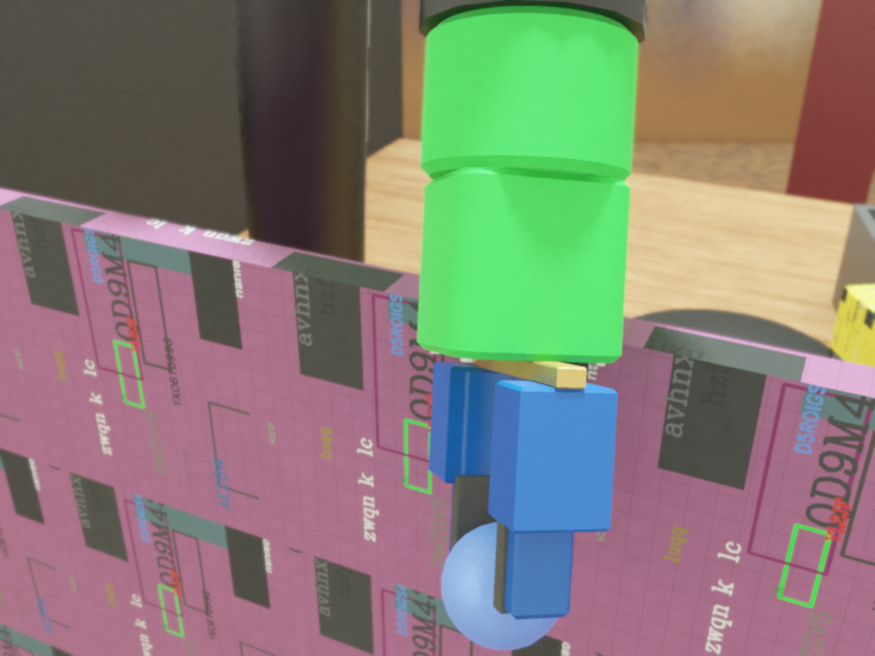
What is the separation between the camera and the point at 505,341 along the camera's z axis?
0.273m

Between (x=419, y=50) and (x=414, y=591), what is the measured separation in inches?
148.85

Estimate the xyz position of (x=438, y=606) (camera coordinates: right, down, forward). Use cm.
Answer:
(0.1, 12.5, 42.5)

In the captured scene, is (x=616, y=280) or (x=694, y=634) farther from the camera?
(x=694, y=634)

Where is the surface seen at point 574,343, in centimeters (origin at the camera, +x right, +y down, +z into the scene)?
(4.0, 0.5, 27.9)

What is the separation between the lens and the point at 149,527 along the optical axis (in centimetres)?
49.3

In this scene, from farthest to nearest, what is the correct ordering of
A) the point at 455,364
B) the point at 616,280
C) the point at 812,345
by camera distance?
the point at 812,345, the point at 455,364, the point at 616,280

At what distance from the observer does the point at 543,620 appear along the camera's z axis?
0.290m

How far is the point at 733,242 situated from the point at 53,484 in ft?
3.171

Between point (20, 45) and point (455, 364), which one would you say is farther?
point (20, 45)

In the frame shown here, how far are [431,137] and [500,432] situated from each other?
0.091 m

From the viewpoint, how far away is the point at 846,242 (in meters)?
1.052

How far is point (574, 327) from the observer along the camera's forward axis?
0.279 m

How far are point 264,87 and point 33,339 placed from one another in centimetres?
17.1

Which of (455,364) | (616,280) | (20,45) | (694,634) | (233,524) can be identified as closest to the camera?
(616,280)

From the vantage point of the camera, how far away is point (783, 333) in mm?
994

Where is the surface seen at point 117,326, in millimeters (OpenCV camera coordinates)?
(-147, -1, 435)

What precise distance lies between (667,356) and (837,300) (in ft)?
2.739

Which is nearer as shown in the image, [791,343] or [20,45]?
[20,45]

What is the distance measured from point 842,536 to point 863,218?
30.31 inches

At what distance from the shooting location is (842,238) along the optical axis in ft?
4.126

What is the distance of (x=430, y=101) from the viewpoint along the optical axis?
288 mm

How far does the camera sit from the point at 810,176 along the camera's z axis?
211.7cm
